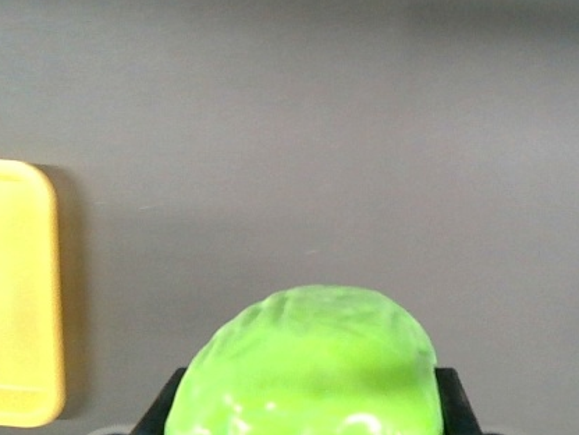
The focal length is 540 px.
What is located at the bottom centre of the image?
A rounded, glossy, bright green object.
Depth to the point at column 177, row 84, please. In m, please. Just the number.
0.496
Which one is more in the foreground, the point at column 412, row 212 or the point at column 439, row 417?
point at column 439, row 417
i need the depth for the spot at column 302, row 409
In m, please. Just the number.
0.104
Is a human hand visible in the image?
No, none is visible.
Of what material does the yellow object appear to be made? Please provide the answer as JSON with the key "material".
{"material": "plastic"}
Give me the depth of the point at column 155, row 216. In m, please. Just the number.
0.524
